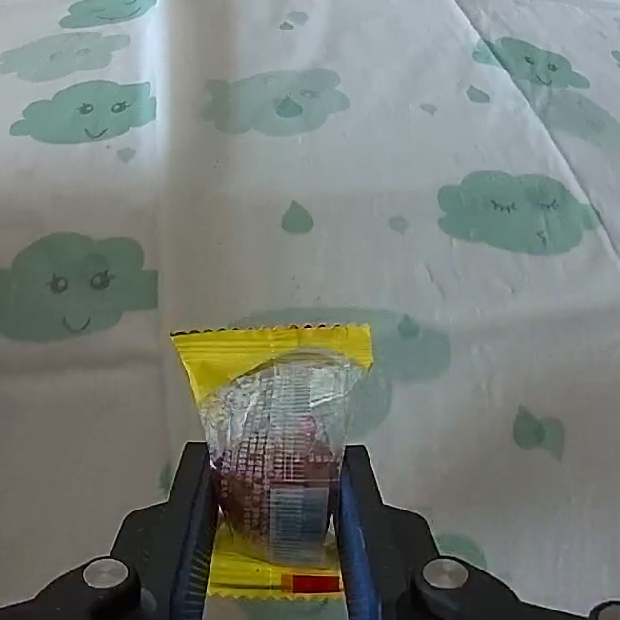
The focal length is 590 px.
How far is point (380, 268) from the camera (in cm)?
19.4
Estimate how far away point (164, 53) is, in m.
0.246
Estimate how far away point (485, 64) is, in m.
0.268
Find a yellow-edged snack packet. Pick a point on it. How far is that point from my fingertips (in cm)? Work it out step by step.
Where the fingertips would meet: at (276, 467), depth ~ 13.1 cm
Yellow-edged snack packet: at (268, 390), depth ~ 11.2 cm
Ahead = object depth - fingertip depth = 11.2 - 13.1 = -1.9 cm
Right of the fingertips ~ -0.2 cm
Down from the fingertips ~ -2.0 cm
Total distance = sqrt(ahead**2 + right**2 + down**2) = sqrt((-1.9)**2 + (-0.2)**2 + (-2.0)**2) = 2.8 cm
